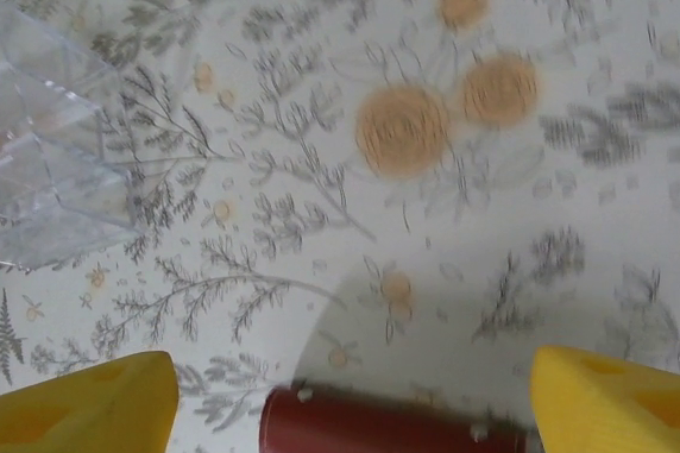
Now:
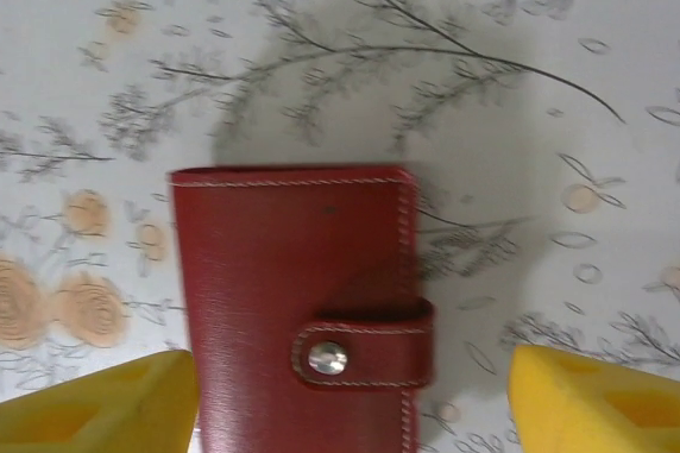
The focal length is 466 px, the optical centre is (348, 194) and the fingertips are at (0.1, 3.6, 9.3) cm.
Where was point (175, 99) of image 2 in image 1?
[125, 321]
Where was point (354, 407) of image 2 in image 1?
out of view
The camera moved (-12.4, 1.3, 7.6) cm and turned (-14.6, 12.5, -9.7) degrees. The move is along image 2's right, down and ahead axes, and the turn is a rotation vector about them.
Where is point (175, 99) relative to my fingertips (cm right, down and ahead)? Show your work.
Match in image 1: (125, 321)
Lens distortion: small
Corrected for the turn = (125, 321) rotated by (14.6, -12.5, 9.7) degrees = (-19, 156)
Shift in x = -19 - 175 = -194 px
Pixels from centre = -19 - 348 = -367 px
Depth = (focal length * move right - pixels from centre * move ahead) / shift = (466 * (-12.4) - (-367) * 7.6) / (-194) = (-5778.4 - (-2789.2)) / (-194) = -2989.2 / (-194) = 15.4 cm
Right of the camera = (x - centre x) * depth / focal length = (175 - 348) * 15.4 / 466 = -5.7 cm
Down from the camera = (y - centre y) * depth / focal length = (99 - 194) * 15.4 / 466 = -3.1 cm
Offset = (right, down, depth) - fingertips = (-5.7, -3.1, 15.4) - (0.1, 3.6, 9.3) = (-5.8, -6.7, 6.1) cm
Between the fingers? no
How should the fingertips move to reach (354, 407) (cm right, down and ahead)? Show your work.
Match in image 1: out of view, so can't triangulate
Depth by eye: about 13.7 cm
Right of the camera = (x - centre x) * depth / focal length = (354 - 348) * 13.7 / 466 = 0.2 cm
Down from the camera = (y - centre y) * depth / focal length = (407 - 194) * 13.7 / 466 = 6.3 cm
Offset = (right, down, depth) - fingertips = (0.2, 6.3, 13.7) - (0.1, 3.6, 9.3) = (0.1, 2.7, 4.4) cm
Between the fingers? no
